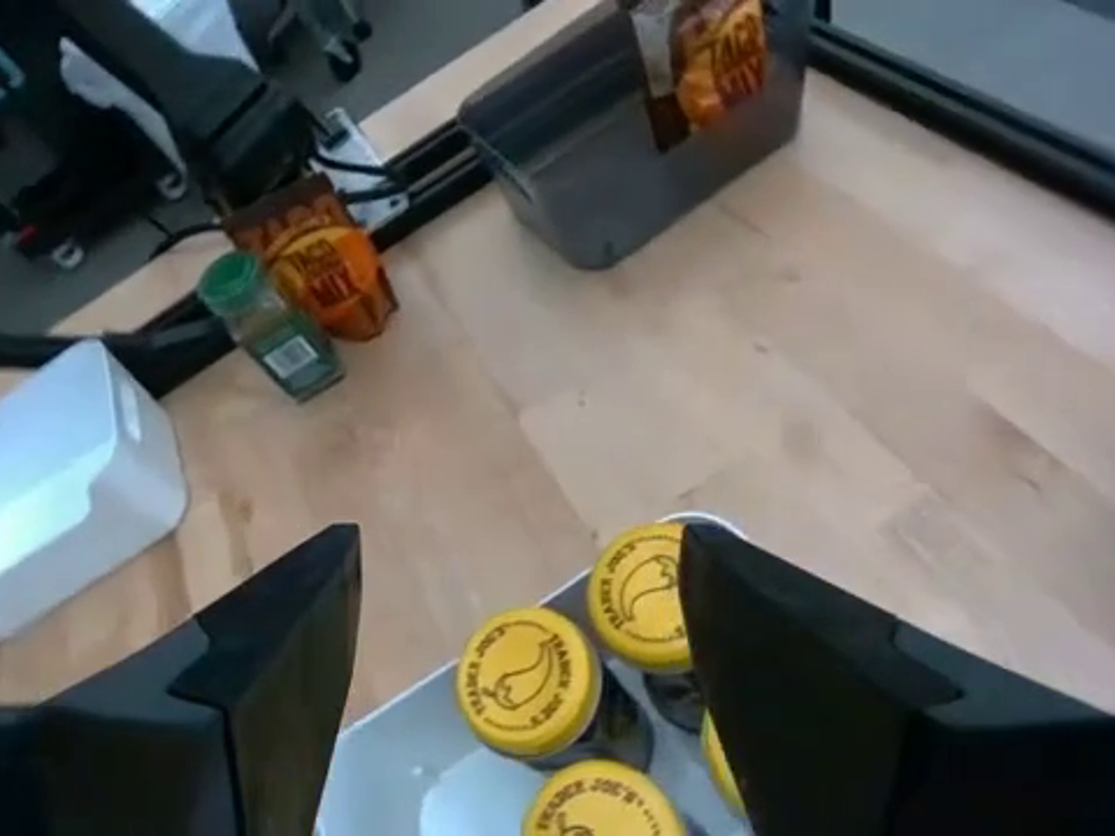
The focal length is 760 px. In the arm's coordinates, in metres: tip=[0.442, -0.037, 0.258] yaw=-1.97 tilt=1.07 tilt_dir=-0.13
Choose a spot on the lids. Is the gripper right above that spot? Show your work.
Lids: at (530, 683)
Where the gripper would land: (764, 825)
Gap right in the picture ≈ -0.052 m
Gap up in the picture ≈ 0.030 m
Picture right, in the arm's axes = (cos(yaw), sin(yaw)) = (cos(-1.97), sin(-1.97)) = (-0.389, -0.921)
Picture up, in the arm's axes = (-sin(yaw), cos(yaw)) = (0.921, -0.389)
Move = gap right · picture right + gap up · picture up = -0.052 · (-0.389, -0.921) + 0.030 · (0.921, -0.389) = (0.048, 0.036) m
New position = tip + move = (0.442, -0.037) + (0.048, 0.036) = (0.490, -0.001) m
Length of the move = √(0.048² + 0.036²) = 0.060 m
Lined up (within 0.02 m)? 0.060 ≥ 0.02, so no
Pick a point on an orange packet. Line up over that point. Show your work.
Orange packet: at (716, 56)
Where the gripper would land: (764, 825)
Gap right in the picture ≈ 0.075 m (measured in the arm's xy plane; from this camera angle, the point appears left of the landing spot)
Gap up in the picture ≈ 0.375 m
Picture right, in the arm's axes = (cos(yaw), sin(yaw)) = (cos(-1.97), sin(-1.97)) = (-0.389, -0.921)
Picture up, in the arm's axes = (-sin(yaw), cos(yaw)) = (0.921, -0.389)
Move = gap right · picture right + gap up · picture up = 0.075 · (-0.389, -0.921) + 0.375 · (0.921, -0.389) = (0.316, -0.215) m
New position = tip + move = (0.442, -0.037) + (0.316, -0.215) = (0.758, -0.252) m
Length of the move = √(0.316² + (-0.215)²) = 0.382 m
Lined up already (within 0.02 m)? 0.382 ≥ 0.02, so no
